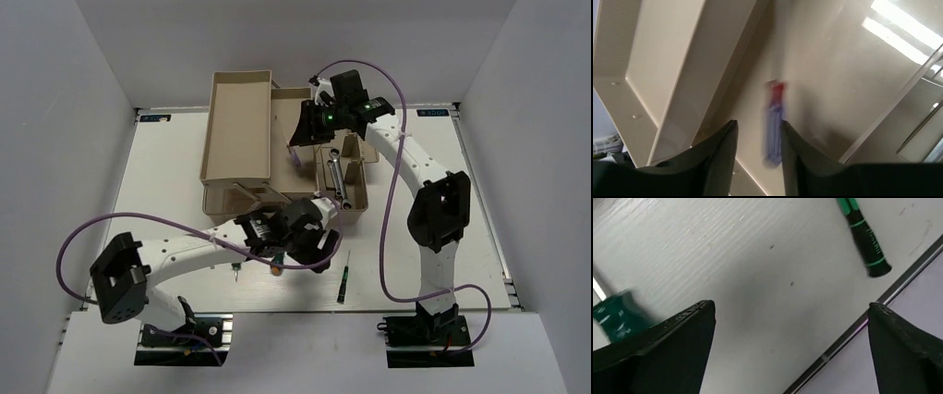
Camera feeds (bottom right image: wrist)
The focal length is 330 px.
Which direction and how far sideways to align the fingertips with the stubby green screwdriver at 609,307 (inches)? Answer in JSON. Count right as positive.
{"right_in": -4.7}

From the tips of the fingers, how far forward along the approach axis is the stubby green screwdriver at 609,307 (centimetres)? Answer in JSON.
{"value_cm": 3.3}

